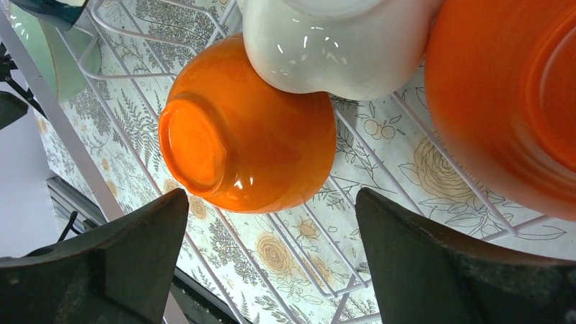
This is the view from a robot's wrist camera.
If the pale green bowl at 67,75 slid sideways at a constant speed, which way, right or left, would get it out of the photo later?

right

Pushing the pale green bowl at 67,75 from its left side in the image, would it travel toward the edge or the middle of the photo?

the middle

